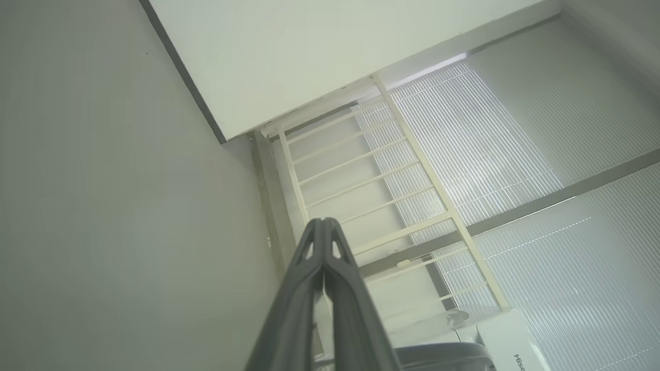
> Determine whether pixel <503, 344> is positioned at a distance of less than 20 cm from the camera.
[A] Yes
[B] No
B
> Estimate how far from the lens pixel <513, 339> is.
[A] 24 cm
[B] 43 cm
B
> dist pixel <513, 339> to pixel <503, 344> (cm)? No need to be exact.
2 cm
